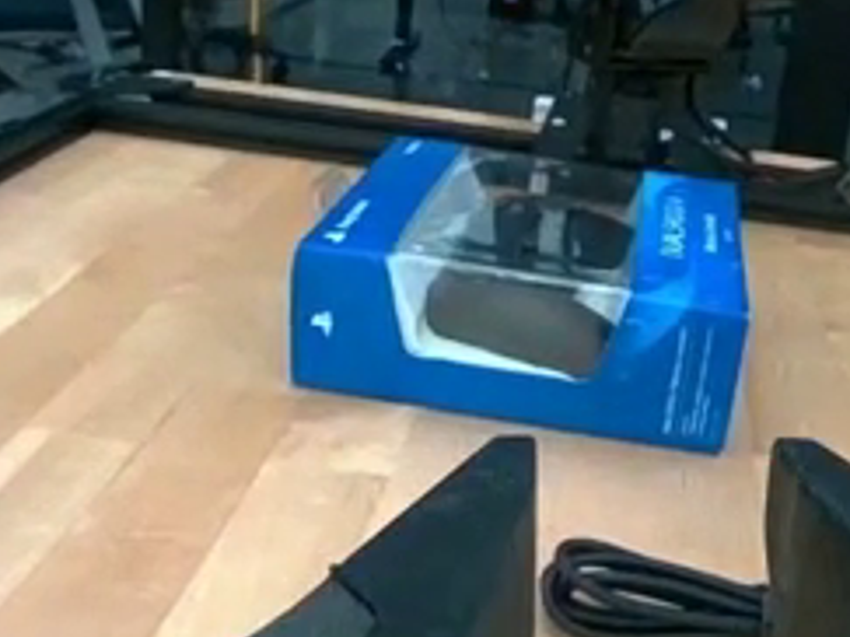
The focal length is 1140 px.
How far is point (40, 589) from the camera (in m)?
0.345
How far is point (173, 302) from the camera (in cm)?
54.0
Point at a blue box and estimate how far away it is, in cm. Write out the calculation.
Location: (519, 285)
Edges: (299, 251), (745, 322)
Span in pixels = √((745 - 299)² + (322 - 251)²) = 452 px
Actual span ≈ 17.9 cm
Depth = focal length · actual span / span in pixels = 1140 · 17.9 / 452 = 45.1 cm
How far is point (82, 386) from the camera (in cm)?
46.1
